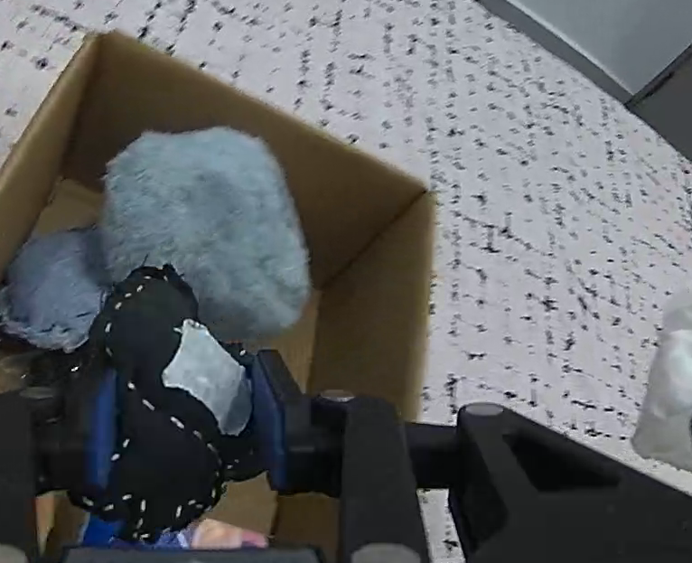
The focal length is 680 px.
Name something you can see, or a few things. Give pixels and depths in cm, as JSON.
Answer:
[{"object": "fluffy light-blue plush", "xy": [209, 226], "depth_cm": 21.8}, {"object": "black stitched soft toy", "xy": [154, 416], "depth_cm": 12.8}, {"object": "cardboard box", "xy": [380, 271], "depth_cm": 28.6}]

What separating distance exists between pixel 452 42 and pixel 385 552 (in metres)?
0.533

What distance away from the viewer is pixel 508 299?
432 millimetres

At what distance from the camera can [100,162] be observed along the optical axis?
279 mm

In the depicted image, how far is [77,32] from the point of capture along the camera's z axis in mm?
338

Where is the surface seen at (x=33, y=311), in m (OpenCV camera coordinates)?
(-0.111, 0.012, 0.223)

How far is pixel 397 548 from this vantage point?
6.9 centimetres

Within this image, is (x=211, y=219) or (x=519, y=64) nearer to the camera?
(x=211, y=219)

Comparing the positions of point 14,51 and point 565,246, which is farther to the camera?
point 565,246

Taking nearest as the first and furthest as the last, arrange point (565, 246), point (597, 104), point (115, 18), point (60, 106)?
point (60, 106) → point (115, 18) → point (565, 246) → point (597, 104)

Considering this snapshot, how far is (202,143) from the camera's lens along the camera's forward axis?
22.8 centimetres

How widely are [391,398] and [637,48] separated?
1683 mm

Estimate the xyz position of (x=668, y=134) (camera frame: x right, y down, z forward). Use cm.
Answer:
(84.2, -34.0, 155.8)

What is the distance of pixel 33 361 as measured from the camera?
240 mm

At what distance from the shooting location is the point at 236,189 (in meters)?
0.224

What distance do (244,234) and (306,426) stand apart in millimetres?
123

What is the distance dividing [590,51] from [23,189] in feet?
5.587

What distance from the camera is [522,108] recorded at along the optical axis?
55.4 centimetres
